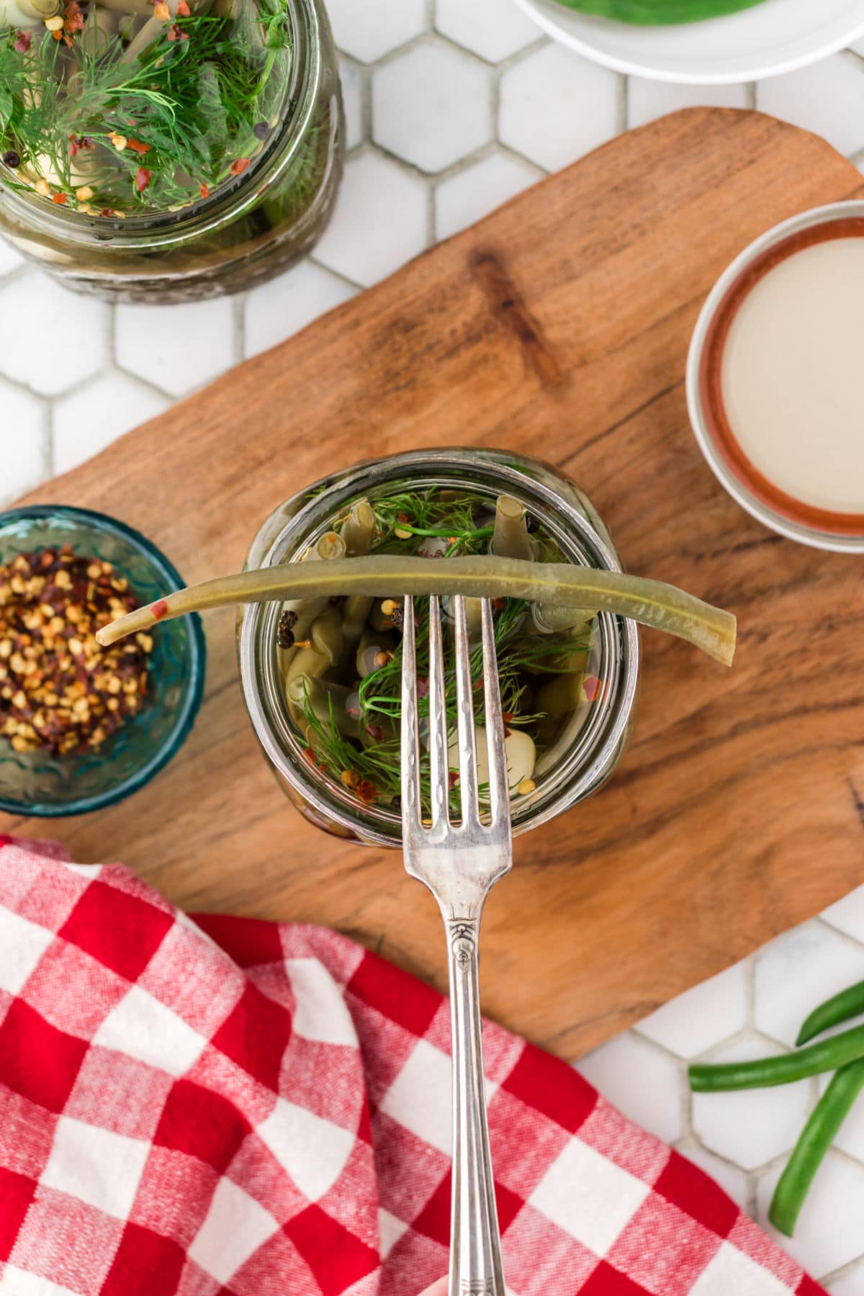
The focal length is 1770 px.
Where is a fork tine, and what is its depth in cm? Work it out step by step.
Position in the image: (465, 722)
Endpoints: (460, 595), (470, 826)
Size in the image = √((470 − 460)² + (826 − 595)²) = 231 px
Actual size ≈ 5.0 cm
Depth = focal length × actual size ÷ size in the image = 1770 × 5.0 ÷ 231 = 38.3 cm
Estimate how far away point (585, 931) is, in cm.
49.7
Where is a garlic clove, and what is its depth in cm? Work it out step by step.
Position in the image: (512, 751)
Endpoints: (447, 752), (535, 758)
Size in the image = √((535 − 447)² + (758 − 752)²) = 88 px
Actual size ≈ 2.0 cm
Depth = focal length × actual size ÷ size in the image = 1770 × 2.0 ÷ 88 = 40.2 cm
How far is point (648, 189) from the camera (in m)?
0.482
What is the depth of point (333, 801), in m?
0.407
